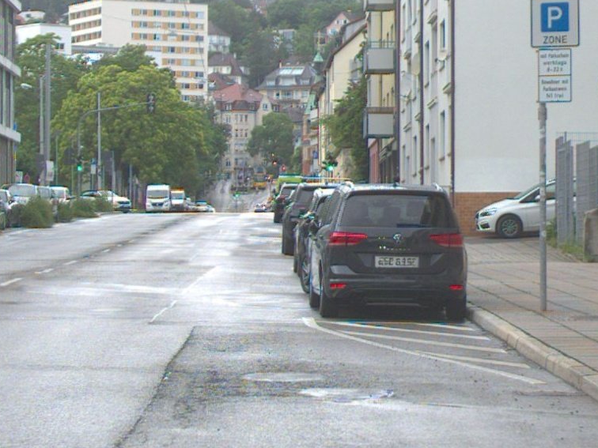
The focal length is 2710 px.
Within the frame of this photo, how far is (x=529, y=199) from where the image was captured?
74771mm

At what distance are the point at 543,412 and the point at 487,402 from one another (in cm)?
69

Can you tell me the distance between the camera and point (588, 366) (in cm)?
2233

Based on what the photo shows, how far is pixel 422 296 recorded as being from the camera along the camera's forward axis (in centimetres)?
3244

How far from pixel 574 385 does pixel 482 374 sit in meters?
0.99

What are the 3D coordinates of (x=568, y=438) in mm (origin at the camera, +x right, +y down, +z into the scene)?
(1670, 1322, 16798)

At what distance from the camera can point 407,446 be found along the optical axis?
16.1m

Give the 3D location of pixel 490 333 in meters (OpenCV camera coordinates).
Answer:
(2.04, 1.16, 28.92)

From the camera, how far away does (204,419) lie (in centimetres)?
1756

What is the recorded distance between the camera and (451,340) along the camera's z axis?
27.8m

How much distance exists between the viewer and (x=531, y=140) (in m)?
76.7

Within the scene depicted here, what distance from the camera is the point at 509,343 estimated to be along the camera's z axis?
27.4m

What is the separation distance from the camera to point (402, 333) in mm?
28535

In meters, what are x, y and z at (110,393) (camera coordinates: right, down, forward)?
(-1.37, 1.23, 19.67)
